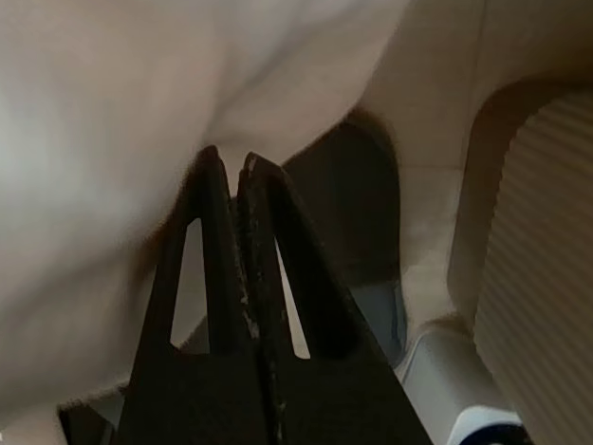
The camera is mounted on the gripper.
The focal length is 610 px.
How far off is the point at (569, 54) from the point at (584, 64)? Answer in mm. No need to be exact. Number only. -> 18
Let me know the depth of the point at (569, 54). Answer in mm. No need to be exact. Number only. -> 634
What is the distance between the camera and the point at (472, 151)? Answer in mm. No need to be exact. Number only. -> 651
Depth of the point at (516, 52) from the viewer? Answer in mm. No need to be exact. Number only. -> 628
